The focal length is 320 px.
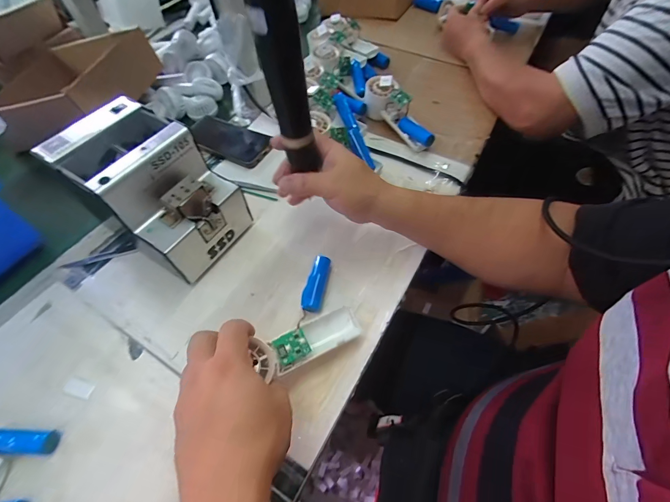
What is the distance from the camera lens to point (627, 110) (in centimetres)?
45.9

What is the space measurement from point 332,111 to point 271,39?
0.32m

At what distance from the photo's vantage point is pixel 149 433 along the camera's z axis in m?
0.33

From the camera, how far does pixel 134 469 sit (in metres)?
0.31

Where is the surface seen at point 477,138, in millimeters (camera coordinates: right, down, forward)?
(245, -193, 549)

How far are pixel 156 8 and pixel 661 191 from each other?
1.23 metres

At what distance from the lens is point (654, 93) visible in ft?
1.47

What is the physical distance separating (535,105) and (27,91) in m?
0.98

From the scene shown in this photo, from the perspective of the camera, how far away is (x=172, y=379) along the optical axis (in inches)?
14.13

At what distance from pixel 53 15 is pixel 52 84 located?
0.530 ft

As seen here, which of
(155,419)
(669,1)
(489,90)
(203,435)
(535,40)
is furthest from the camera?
(535,40)

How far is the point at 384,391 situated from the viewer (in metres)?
0.63

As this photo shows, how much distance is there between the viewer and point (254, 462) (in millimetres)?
212

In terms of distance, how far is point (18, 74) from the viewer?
666mm

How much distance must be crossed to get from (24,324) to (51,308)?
3.2 centimetres

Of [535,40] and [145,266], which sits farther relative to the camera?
[535,40]

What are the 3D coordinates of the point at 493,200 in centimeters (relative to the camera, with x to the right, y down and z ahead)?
(18.6, -6.0, 37.6)

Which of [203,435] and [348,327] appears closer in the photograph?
[203,435]

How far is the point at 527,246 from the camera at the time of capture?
0.33 m

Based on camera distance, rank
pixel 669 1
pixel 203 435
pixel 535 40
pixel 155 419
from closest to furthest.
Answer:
pixel 203 435, pixel 155 419, pixel 669 1, pixel 535 40

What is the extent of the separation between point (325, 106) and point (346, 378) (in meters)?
0.44

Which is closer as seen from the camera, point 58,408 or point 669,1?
point 58,408

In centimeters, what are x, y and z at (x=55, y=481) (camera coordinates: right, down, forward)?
(-26.9, 22.2, 30.9)
